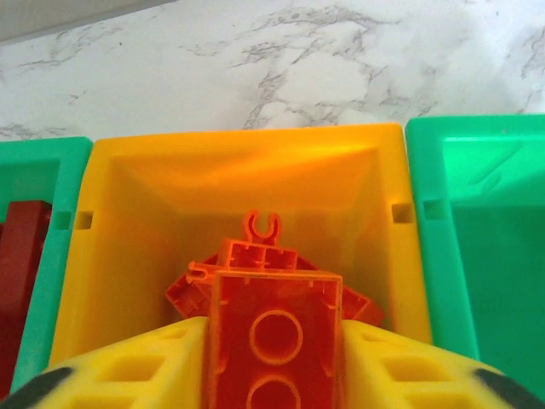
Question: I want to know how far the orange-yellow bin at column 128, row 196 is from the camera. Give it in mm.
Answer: ~137 millimetres

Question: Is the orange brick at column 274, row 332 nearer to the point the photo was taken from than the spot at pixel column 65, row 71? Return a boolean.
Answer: true

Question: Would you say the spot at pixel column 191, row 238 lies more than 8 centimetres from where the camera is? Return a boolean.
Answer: true

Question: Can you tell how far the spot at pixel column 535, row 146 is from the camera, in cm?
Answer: ~11.7 centimetres

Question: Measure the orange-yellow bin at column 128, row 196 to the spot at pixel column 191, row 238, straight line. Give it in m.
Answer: ~0.061 metres

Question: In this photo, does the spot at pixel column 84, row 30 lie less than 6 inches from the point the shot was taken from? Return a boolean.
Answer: false

